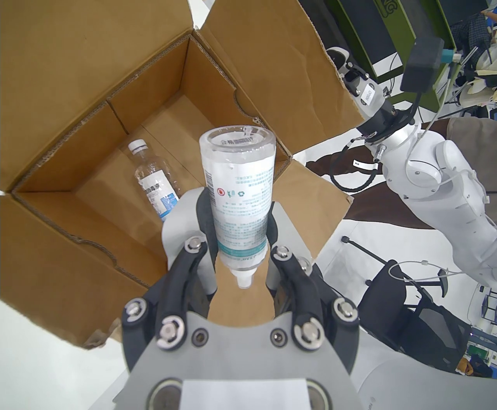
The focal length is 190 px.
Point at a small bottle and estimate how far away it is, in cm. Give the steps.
Position in the image: (152, 172)
Endpoints: (140, 185), (169, 168)
Size in the image = sqrt((169 - 140)^2 + (185 - 168)^2) = 34 px
Actual size: about 5.8 cm
Distance = focal length * actual size / size in the image = 190 * 5.8 / 34 = 32.4 cm
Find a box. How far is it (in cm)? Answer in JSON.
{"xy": [94, 77], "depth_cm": 18.8}
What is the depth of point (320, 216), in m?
0.284
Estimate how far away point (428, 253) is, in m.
2.035
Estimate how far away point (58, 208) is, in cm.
23.2
